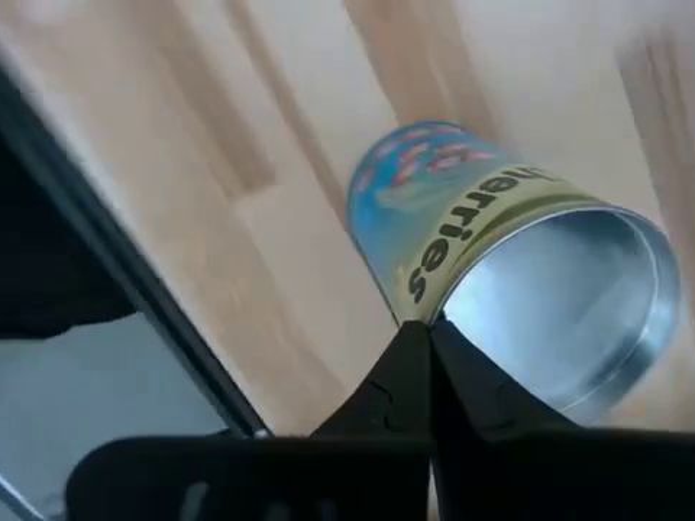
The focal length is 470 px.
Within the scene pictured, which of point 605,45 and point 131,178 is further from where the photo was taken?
point 131,178

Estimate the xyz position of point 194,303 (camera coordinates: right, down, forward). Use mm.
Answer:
(-72, 20, 231)

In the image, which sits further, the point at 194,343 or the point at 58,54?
the point at 194,343

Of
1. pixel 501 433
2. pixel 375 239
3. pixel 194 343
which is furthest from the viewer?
pixel 194 343

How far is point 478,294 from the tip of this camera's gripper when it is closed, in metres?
0.033

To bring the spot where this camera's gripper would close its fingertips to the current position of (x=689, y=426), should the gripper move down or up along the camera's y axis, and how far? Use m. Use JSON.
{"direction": "down", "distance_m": 0.068}

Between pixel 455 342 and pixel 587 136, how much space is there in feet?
0.462

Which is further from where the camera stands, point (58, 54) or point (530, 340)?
point (58, 54)

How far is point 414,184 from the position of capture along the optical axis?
0.482 feet

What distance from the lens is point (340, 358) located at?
0.777 ft

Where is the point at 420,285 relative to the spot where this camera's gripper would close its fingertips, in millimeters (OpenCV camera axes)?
(0, -13, 5)

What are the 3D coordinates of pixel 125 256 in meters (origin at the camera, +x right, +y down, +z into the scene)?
(-0.101, -0.002, 0.222)

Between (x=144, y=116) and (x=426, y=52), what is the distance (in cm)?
11.7

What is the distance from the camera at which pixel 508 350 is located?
0.442ft

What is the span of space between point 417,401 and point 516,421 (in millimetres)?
14

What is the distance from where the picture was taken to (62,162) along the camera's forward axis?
20.8 cm

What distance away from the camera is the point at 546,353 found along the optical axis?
0.134 m

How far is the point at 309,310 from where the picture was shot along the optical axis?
22.8 cm

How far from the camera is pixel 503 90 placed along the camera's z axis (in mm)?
185

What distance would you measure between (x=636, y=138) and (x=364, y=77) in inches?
4.48

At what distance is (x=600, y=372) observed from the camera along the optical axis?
0.433 ft

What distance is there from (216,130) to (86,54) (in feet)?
0.186

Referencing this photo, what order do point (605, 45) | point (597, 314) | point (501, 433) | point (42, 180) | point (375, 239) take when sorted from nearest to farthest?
point (501, 433) < point (597, 314) < point (375, 239) < point (605, 45) < point (42, 180)

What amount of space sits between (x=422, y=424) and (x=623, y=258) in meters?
0.093

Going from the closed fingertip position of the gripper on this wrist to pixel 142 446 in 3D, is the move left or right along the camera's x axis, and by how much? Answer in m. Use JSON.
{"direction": "left", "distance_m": 0.033}

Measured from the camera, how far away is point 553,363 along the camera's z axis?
5.28 inches

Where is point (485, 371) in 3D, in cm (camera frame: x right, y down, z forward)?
(2.3, 1.9, 7.8)
